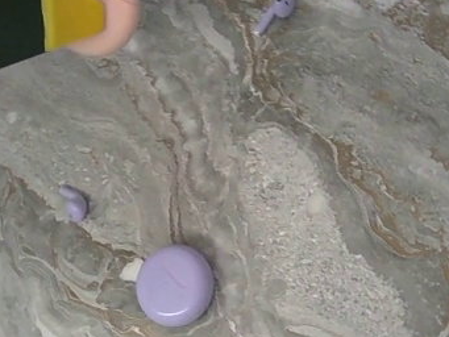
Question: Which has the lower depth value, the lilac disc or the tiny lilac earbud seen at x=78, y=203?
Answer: the lilac disc

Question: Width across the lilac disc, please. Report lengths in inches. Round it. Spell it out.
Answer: two inches

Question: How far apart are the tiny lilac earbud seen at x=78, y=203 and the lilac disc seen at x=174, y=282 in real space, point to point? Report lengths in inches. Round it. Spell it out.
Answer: four inches

